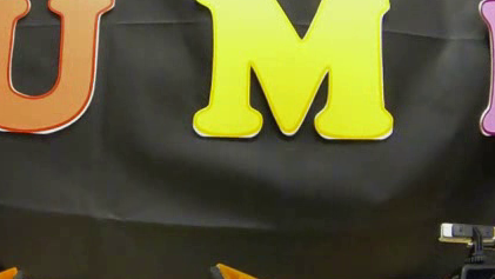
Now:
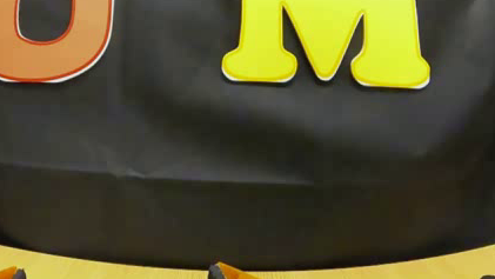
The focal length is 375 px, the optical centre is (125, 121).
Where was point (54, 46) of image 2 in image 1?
[43, 100]
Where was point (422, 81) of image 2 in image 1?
[385, 132]
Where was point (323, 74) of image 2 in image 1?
[287, 130]
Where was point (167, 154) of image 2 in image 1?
[142, 200]
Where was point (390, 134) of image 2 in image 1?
[352, 182]
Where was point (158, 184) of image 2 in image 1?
[133, 226]
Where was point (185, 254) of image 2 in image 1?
out of view
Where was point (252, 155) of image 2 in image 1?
[218, 202]
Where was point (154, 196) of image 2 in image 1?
[130, 236]
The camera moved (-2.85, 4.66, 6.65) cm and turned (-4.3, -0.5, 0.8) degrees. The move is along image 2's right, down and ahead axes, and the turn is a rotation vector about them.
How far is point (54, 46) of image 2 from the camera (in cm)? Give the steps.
In image 1: (43, 100)
Lens distortion: too large to triangulate
Depth ≈ 59.5 cm
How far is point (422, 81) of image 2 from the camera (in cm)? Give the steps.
In image 1: (385, 132)
Lens distortion: too large to triangulate
Depth ≈ 47.4 cm
